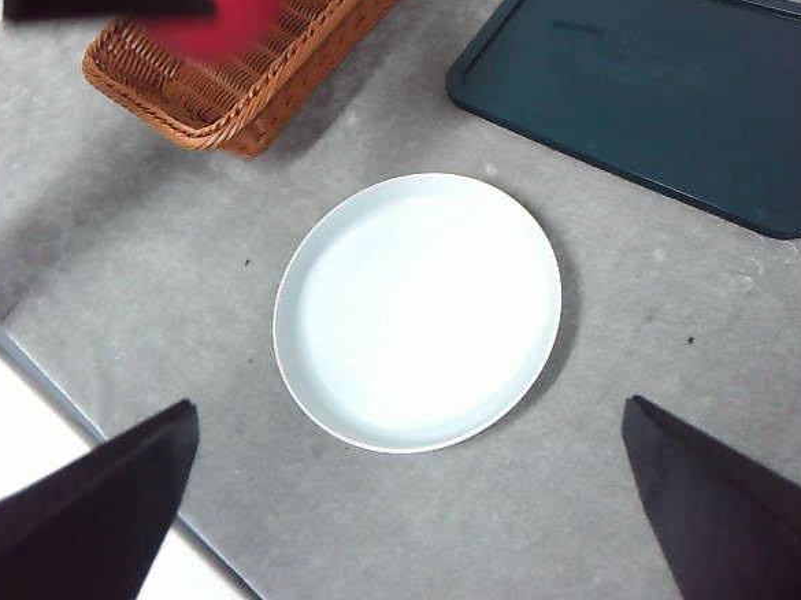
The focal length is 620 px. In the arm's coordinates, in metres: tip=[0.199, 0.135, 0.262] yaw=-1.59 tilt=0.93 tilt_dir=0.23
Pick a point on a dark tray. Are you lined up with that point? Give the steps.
Dark tray: pixel (693, 86)
Where the gripper would land if lowered straight down: (552, 547)
Offset right in the picture ≈ 0.123 m
Offset up in the picture ≈ 0.272 m
Picture right, in the arm's axes = (cos(yaw), sin(yaw)) = (cos(-1.59), sin(-1.59)) = (-0.019, -1.000)
Picture up, in the arm's axes = (-sin(yaw), cos(yaw)) = (1.000, -0.019)
Move = offset right × picture right + offset up × picture up = 0.123 × (-0.019, -1.000) + 0.272 × (1.000, -0.019) = (0.270, -0.128) m
New position = tip + move = (0.199, 0.135) + (0.270, -0.128) = (0.469, 0.007) m
Distance to move = √(0.270² + (-0.128)²) = 0.299 m
Lined up (within 0.02 m)? 0.299 ≥ 0.02, so no
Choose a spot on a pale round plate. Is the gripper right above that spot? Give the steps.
Pale round plate: pixel (419, 299)
Where the gripper would land if lowered straight down: (552, 547)
Offset right in the picture ≈ -0.067 m
Offset up in the picture ≈ 0.147 m
Picture right, in the arm's axes = (cos(yaw), sin(yaw)) = (cos(-1.59), sin(-1.59)) = (-0.019, -1.000)
Picture up, in the arm's axes = (-sin(yaw), cos(yaw)) = (1.000, -0.019)
Move = offset right × picture right + offset up × picture up = -0.067 × (-0.019, -1.000) + 0.147 × (1.000, -0.019) = (0.148, 0.064) m
New position = tip + move = (0.199, 0.135) + (0.148, 0.064) = (0.347, 0.199) m
Distance to move = √(0.148² + 0.064²) = 0.161 m
Lined up (within 0.02 m)? 0.161 ≥ 0.02, so no
